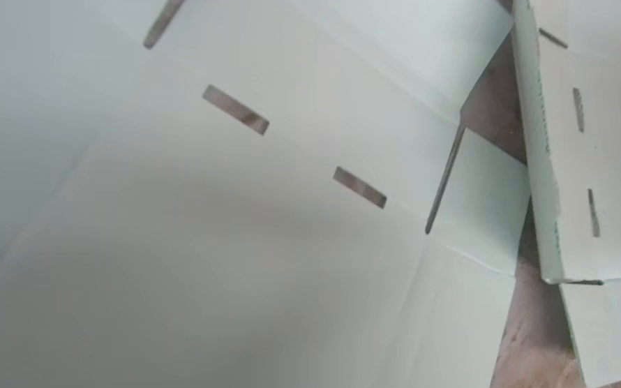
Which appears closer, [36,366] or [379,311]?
[36,366]

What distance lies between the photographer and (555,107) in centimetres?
19.7

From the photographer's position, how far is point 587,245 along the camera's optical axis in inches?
7.48

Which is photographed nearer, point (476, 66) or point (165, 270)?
point (165, 270)

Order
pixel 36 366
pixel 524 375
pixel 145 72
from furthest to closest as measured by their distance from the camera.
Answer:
1. pixel 524 375
2. pixel 145 72
3. pixel 36 366

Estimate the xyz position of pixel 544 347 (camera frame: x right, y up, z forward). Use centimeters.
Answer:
(9.2, -5.6, 17.3)

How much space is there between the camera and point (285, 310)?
5.61 inches

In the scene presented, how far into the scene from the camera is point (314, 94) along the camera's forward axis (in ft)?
0.519

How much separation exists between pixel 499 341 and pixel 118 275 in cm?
12.8

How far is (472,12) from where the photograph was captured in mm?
191

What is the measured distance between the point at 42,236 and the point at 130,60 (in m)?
0.050

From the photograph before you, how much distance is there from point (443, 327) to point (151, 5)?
0.133 meters

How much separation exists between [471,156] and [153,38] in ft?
0.380

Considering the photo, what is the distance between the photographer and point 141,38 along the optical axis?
14.3cm

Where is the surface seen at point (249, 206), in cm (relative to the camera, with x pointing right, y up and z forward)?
(-1.7, -0.4, 14.4)

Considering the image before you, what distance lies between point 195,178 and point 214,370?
5.0 centimetres

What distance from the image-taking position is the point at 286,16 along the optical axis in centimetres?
16.0

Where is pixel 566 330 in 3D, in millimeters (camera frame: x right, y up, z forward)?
(104, -52, 178)

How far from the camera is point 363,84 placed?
0.166 metres

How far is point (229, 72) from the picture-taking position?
0.491 ft

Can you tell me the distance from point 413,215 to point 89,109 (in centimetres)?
10.3

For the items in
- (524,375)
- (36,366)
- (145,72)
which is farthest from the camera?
(524,375)
